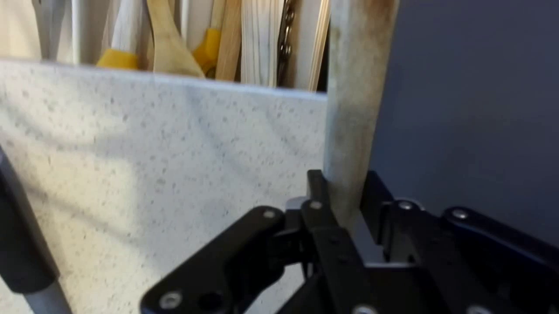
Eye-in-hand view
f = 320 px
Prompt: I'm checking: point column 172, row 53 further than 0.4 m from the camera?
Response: no

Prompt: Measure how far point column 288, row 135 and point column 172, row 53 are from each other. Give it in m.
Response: Around 0.142 m, point to point.

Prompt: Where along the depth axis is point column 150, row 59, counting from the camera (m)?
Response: It's about 0.304 m away.

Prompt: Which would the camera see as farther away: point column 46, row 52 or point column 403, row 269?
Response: Point column 46, row 52, by depth.

